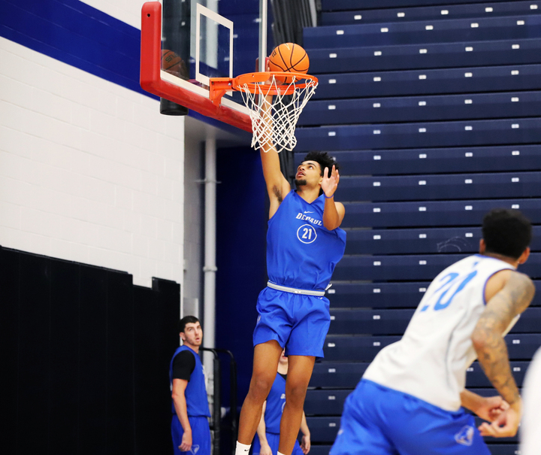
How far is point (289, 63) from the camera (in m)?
11.359
